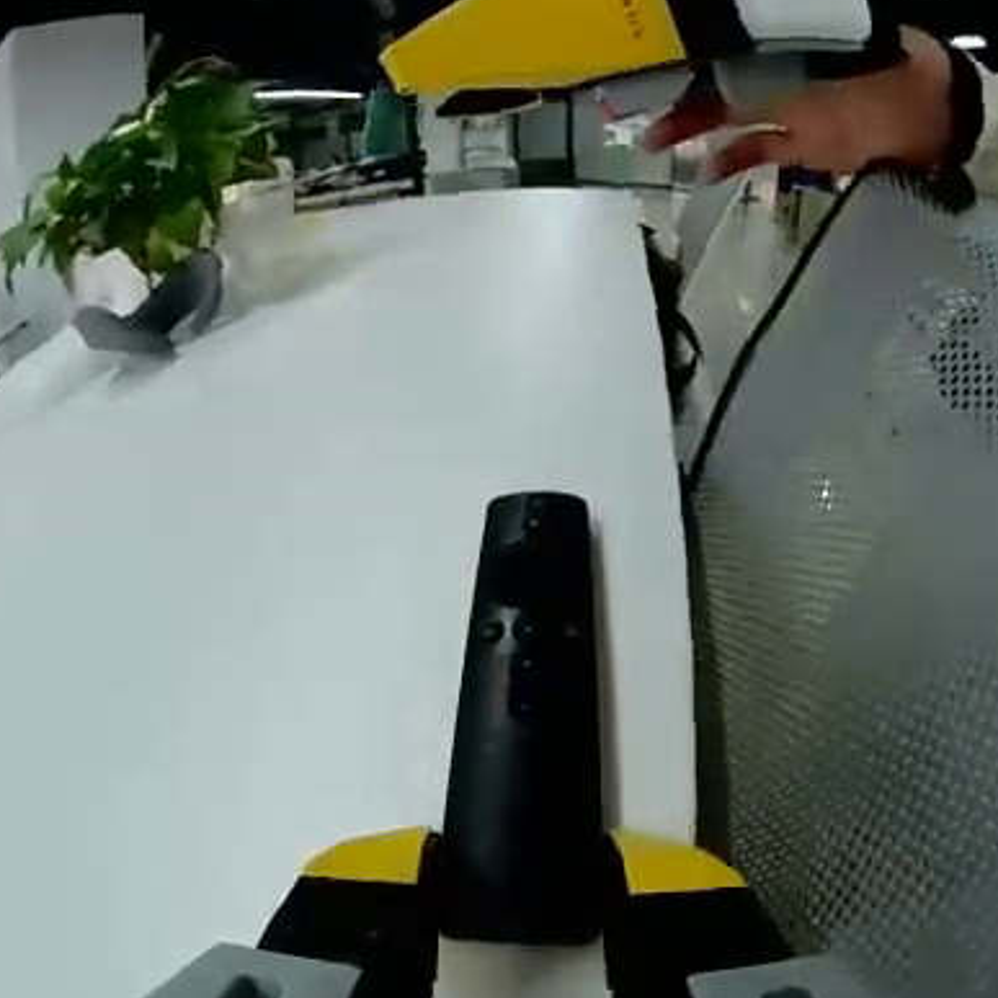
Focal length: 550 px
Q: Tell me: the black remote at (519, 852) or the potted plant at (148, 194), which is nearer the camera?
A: the black remote
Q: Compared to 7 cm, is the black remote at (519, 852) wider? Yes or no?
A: no
